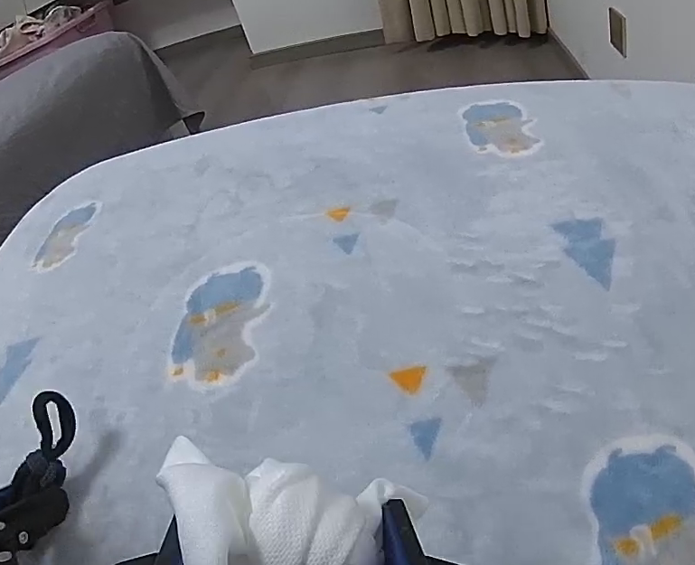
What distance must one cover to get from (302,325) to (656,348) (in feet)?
0.545

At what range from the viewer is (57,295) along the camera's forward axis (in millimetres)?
348

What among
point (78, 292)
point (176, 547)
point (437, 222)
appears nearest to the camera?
point (176, 547)

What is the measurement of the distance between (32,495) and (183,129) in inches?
45.48

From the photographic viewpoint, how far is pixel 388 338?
250 mm

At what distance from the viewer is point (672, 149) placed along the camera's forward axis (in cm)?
32.4

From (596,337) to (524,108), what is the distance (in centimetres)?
22.8

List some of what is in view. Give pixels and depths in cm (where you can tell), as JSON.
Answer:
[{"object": "crumpled white tissue", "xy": [305, 561], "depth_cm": 8.9}, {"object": "hair tie", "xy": [51, 439]}, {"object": "blanket", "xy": [602, 316], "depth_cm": 23.4}]

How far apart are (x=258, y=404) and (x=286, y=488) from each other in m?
0.142

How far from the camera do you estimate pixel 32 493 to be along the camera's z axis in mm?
203

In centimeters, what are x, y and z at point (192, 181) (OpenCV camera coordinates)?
(-11.7, -8.1, 41.5)

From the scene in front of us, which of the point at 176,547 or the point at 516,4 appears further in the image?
the point at 516,4

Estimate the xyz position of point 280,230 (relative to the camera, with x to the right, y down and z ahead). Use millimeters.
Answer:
(-40, -32, 335)

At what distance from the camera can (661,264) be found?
250 mm

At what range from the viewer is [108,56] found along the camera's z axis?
0.982 meters

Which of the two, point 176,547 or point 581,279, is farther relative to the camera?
point 581,279

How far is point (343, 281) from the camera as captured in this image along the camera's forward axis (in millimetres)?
286

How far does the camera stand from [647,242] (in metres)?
0.263
